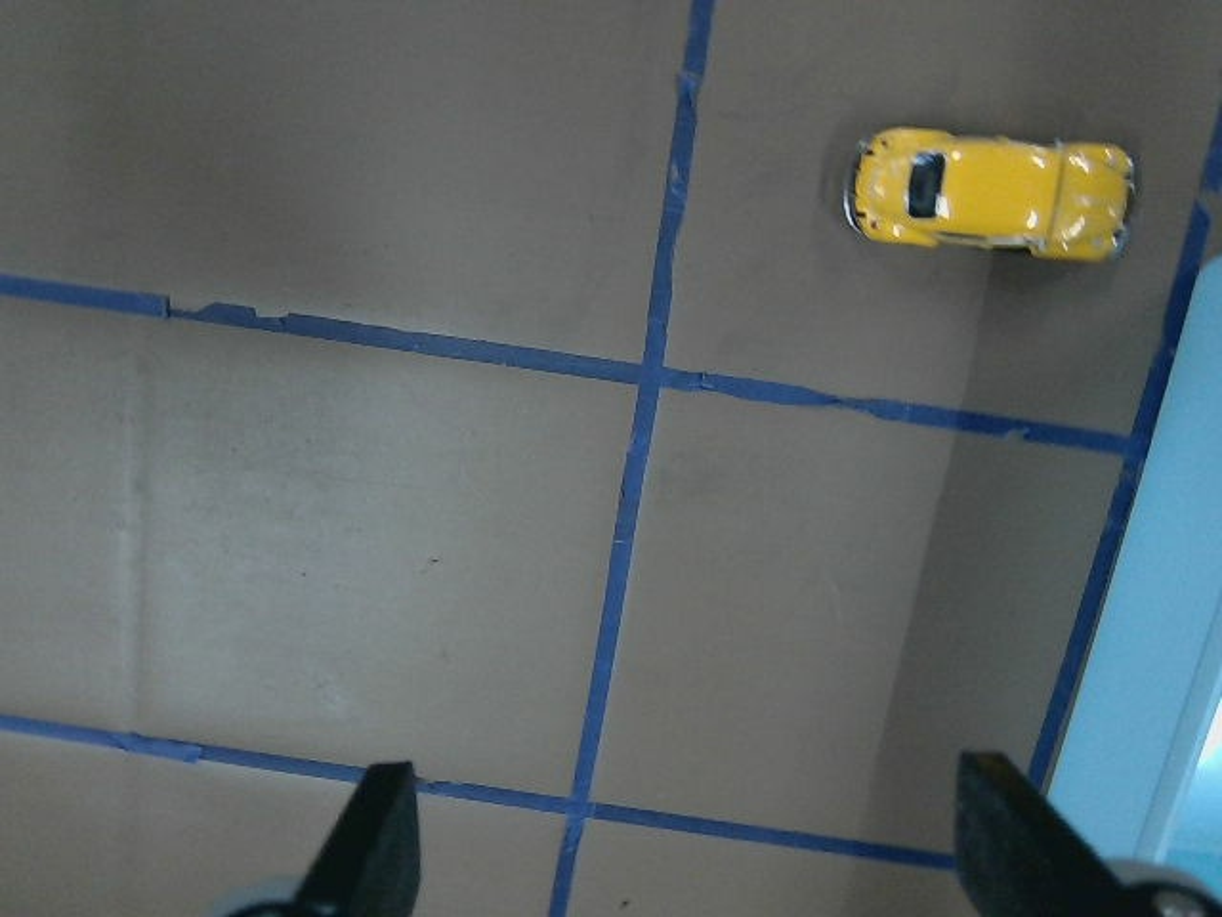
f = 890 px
longest extent of the yellow beetle car - 118 mm
width of the yellow beetle car in scene - 44 mm
the yellow beetle car camera depth - 375 mm
